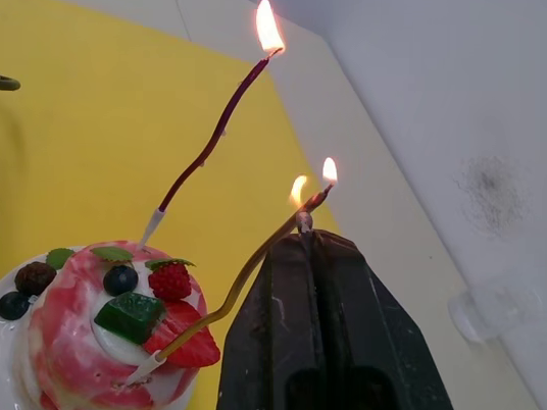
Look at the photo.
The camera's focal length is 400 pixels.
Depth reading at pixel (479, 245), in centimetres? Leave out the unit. 65.8
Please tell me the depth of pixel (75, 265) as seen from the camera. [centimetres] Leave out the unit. 19.2
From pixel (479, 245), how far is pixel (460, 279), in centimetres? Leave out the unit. 6.5
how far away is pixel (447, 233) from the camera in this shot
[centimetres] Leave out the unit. 69.7
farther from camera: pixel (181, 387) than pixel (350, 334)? Yep
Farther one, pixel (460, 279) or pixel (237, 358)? pixel (460, 279)
